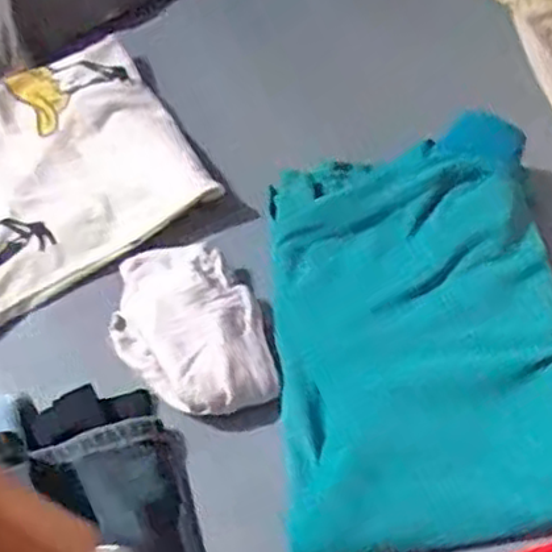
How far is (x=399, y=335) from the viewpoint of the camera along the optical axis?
59.6cm

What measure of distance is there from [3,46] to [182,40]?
23.5 centimetres

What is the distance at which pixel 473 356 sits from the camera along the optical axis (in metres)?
0.58

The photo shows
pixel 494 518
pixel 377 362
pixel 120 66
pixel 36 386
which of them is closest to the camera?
pixel 494 518

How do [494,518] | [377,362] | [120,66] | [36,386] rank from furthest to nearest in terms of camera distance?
[120,66], [36,386], [377,362], [494,518]

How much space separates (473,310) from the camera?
595mm

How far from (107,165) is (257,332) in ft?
0.68

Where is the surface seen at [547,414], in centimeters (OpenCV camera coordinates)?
(18.0, 9.2, 54.6)

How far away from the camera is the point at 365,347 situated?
595mm

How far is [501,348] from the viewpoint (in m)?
0.58

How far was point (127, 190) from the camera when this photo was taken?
70.4cm

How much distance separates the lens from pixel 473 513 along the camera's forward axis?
0.53 m

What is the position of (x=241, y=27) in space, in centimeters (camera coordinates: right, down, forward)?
(-3.7, -26.9, 93.9)

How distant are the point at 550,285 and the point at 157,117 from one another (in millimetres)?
370

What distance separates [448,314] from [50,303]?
1.010 ft

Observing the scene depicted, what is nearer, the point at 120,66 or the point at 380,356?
the point at 380,356

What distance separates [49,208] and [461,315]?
34.4 centimetres

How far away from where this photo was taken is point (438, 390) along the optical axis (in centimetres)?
57.1

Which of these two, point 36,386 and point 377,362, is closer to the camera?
point 377,362

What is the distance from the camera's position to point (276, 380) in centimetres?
60.4

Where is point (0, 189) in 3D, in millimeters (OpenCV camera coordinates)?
(-231, -71, 719)

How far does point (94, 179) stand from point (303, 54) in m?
0.41
